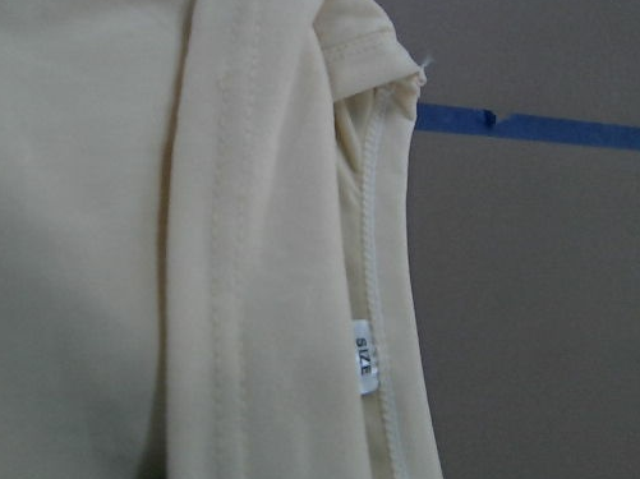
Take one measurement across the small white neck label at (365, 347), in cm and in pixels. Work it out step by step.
Actual span ≈ 2.0 cm
Opposite edges: (363, 319), (369, 393)
Apparent span = √((369 − 363)² + (393 − 319)²) = 74 px
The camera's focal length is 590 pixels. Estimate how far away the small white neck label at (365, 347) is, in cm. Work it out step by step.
Distance from the camera = focal length × actual span / apparent span = 590 × 2.0 / 74 = 15.9 cm
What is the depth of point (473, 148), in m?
0.209
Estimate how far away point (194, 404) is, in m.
0.138
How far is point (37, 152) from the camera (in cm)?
13.7
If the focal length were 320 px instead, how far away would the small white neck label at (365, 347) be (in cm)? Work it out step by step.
Distance from the camera = focal length × actual span / apparent span = 320 × 2.0 / 74 = 8.6 cm
